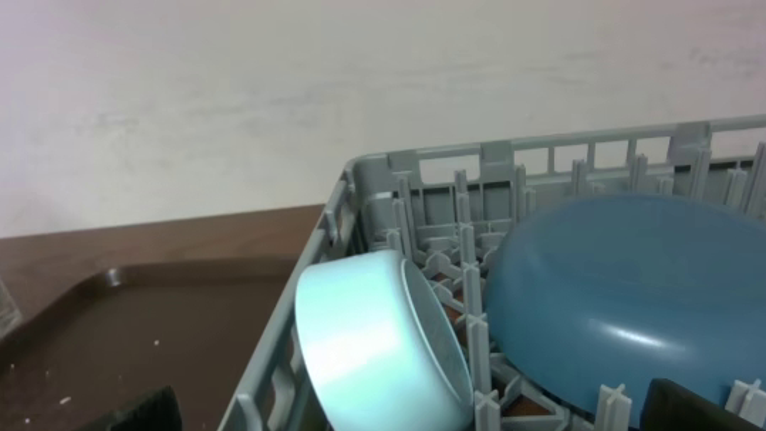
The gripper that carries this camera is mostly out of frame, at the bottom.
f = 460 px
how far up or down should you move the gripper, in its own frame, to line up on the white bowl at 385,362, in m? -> down by 0.049
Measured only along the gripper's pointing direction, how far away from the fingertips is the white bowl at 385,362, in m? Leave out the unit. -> 0.083
